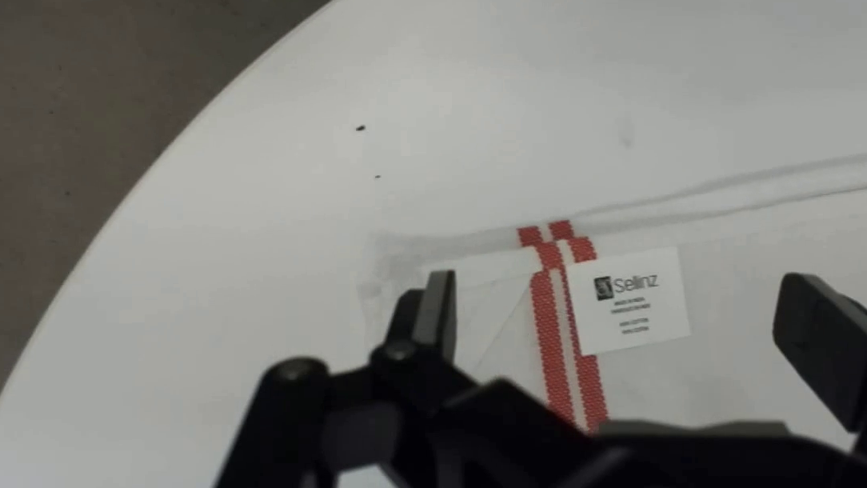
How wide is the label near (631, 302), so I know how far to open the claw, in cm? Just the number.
5.1
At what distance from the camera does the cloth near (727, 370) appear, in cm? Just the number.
26.6
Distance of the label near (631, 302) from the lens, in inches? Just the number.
10.4
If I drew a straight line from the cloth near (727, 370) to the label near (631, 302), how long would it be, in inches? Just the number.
2.1
